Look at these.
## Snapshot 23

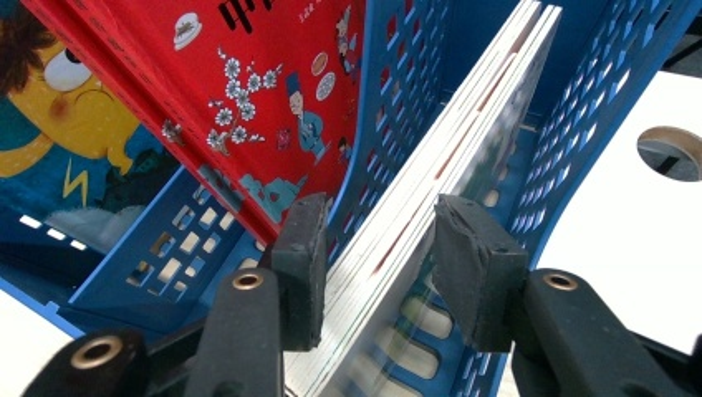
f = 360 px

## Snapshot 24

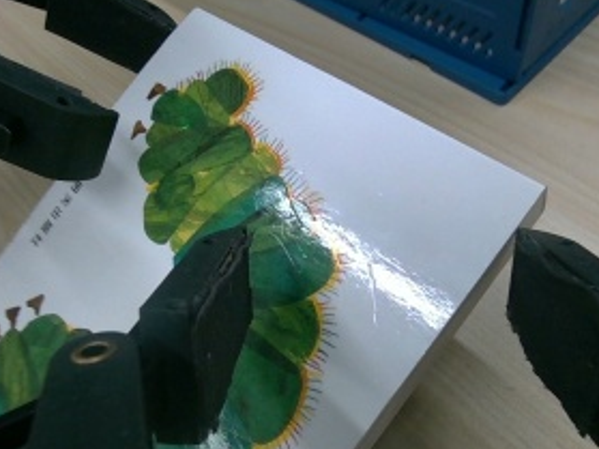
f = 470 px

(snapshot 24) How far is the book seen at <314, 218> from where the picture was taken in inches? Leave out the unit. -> 3.9
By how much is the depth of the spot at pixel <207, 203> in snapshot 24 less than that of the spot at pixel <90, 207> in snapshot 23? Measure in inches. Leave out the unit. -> 3.0
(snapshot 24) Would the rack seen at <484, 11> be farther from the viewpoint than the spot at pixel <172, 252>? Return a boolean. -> true
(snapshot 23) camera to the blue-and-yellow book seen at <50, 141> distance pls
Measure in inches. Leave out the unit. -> 6.8
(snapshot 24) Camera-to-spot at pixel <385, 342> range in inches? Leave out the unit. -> 3.3
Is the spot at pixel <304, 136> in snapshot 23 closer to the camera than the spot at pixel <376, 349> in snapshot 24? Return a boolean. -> false
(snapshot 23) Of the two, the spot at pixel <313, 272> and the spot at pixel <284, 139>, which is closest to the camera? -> spot at pixel <313, 272>
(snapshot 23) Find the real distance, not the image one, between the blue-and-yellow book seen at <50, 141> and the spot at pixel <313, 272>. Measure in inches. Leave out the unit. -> 6.8
